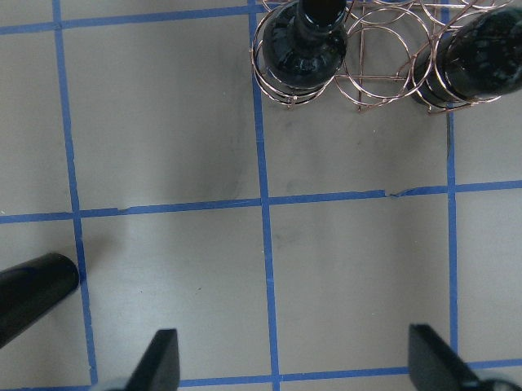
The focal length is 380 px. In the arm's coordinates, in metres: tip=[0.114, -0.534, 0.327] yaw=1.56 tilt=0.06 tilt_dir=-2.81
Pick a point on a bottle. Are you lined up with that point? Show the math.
Bottle: pixel (305, 32)
Spot straight below the gripper: (278, 232)
Gap right in the picture ≈ 0.015 m
Gap up in the picture ≈ 0.161 m
Picture right, in the arm's axes = (cos(yaw), sin(yaw)) = (cos(1.56), sin(1.56)) = (0.011, 1.000)
Picture up, in the arm's axes = (-sin(yaw), cos(yaw)) = (-1.000, 0.011)
Move = gap right × picture right + gap up × picture up = 0.015 × (0.011, 1.000) + 0.161 × (-1.000, 0.011) = (-0.161, 0.017) m
New position = tip + move = (0.114, -0.534) + (-0.161, 0.017) = (-0.047, -0.517) m
Length of the move = √((-0.161)² + 0.017²) = 0.162 m
Lined up (within 0.02 m)? 0.162 ≥ 0.02, so no
